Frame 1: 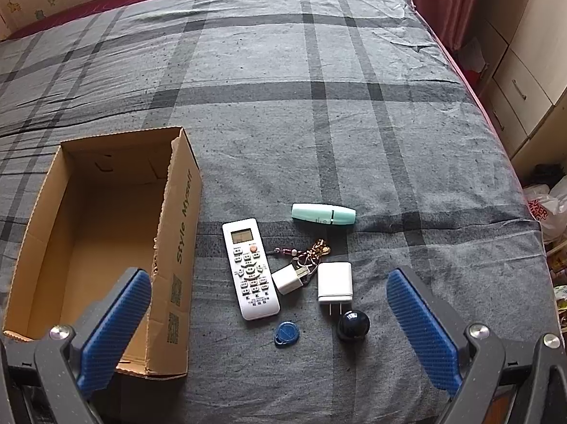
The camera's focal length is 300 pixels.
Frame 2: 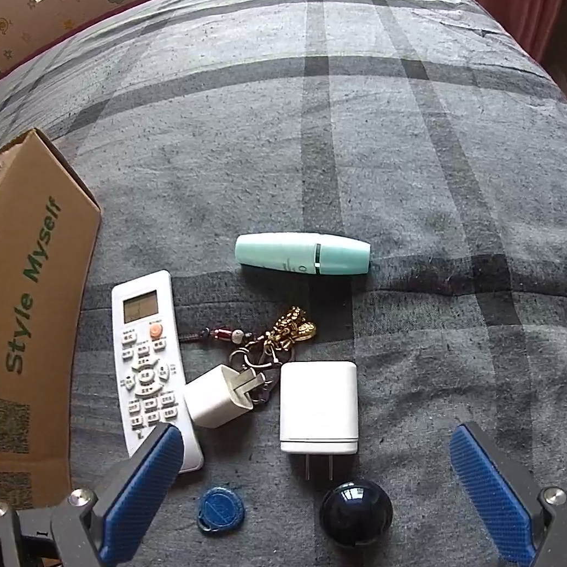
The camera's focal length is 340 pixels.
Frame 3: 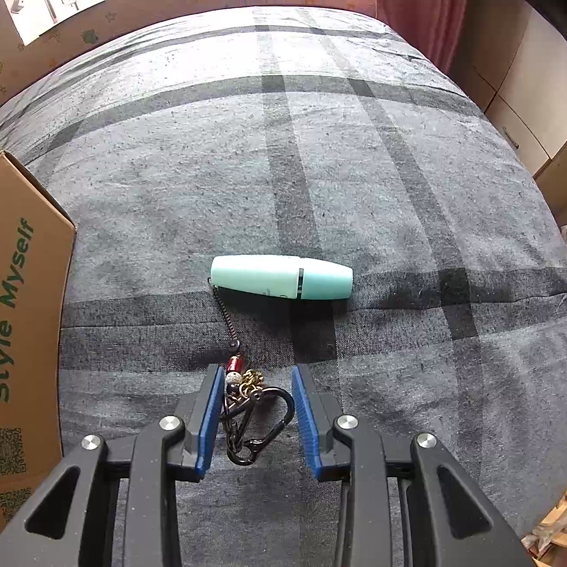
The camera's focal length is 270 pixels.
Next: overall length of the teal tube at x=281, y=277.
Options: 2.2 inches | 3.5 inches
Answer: 3.5 inches
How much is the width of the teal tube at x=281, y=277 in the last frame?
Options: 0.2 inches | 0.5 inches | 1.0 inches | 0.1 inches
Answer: 1.0 inches
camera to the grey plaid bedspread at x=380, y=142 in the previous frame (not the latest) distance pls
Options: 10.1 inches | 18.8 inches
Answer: 10.1 inches
